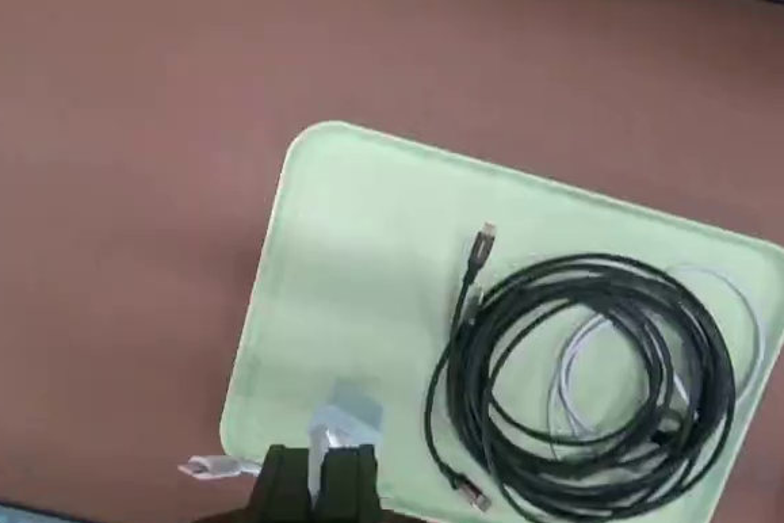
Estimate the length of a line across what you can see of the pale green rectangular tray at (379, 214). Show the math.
Real span ≈ 38.0 cm
Opposite edges: (255, 284), (747, 423)
Span in pixels = √((747 − 255)² + (423 − 284)²) = 511 px
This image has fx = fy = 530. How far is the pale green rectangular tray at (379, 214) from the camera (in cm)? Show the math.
Distance = focal length × real span ÷ span in pixels = 530 × 38.0 ÷ 511 = 39.4 cm
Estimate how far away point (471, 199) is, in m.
0.373
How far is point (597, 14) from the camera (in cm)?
35.3
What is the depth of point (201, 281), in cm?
38.6
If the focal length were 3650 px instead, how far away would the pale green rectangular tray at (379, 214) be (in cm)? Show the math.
Distance = focal length × real span ÷ span in pixels = 3650 × 38.0 ÷ 511 = 271.4 cm
